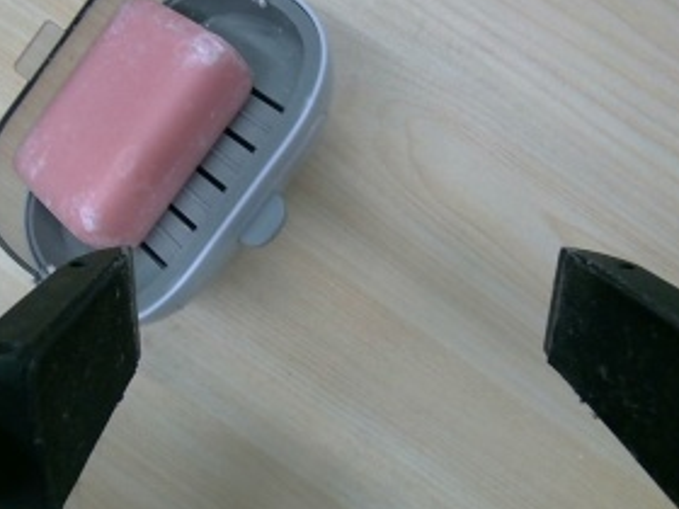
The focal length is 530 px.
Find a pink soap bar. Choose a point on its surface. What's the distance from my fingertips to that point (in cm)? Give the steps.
Where the fingertips would meet: at (338, 282), depth ≈ 11.2 cm
Pink soap bar: at (146, 103), depth ≈ 16.3 cm
Ahead = object depth − fingertip depth = 16.3 − 11.2 = 5.1 cm
Right of the fingertips ≈ -5.5 cm
Down from the fingertips ≈ -5.2 cm
Total distance = √(ahead² + right² + down²) = √(5.1² + (-5.5)² + (-5.2)²) = 9.1 cm
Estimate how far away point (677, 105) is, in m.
0.216
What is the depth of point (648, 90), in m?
0.217
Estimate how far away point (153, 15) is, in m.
0.163
